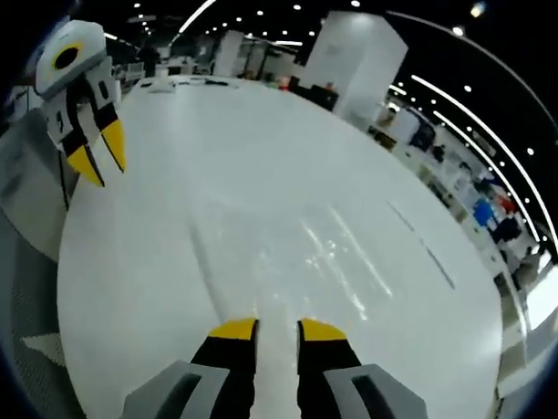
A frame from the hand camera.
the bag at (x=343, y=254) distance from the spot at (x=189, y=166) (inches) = 10.0
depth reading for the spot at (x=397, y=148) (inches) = 70.8
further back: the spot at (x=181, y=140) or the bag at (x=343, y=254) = spot at (x=181, y=140)
